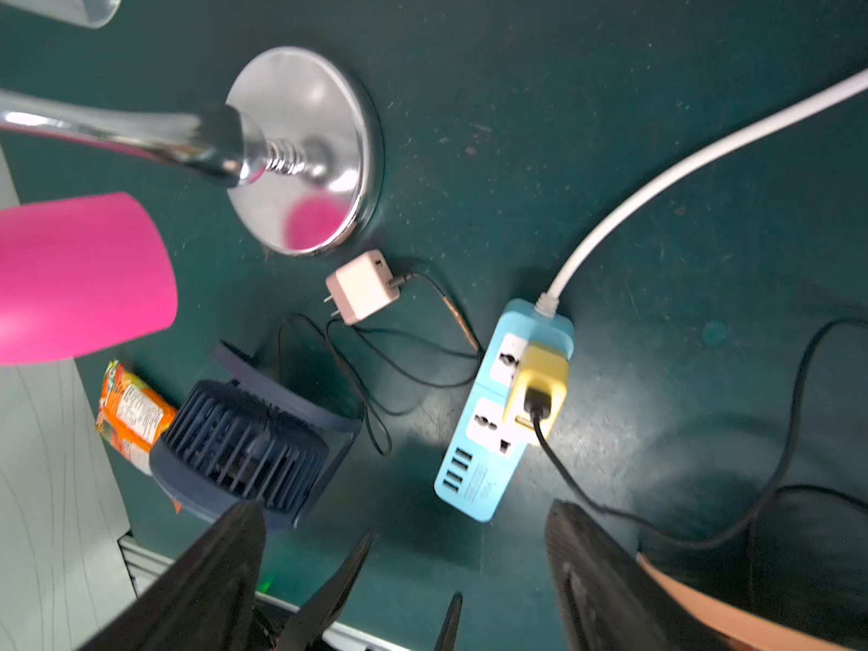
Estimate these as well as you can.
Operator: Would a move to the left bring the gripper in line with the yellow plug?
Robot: no
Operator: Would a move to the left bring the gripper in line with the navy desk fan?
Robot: yes
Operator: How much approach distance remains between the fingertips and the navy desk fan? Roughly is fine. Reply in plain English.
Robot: It's 144 millimeters.
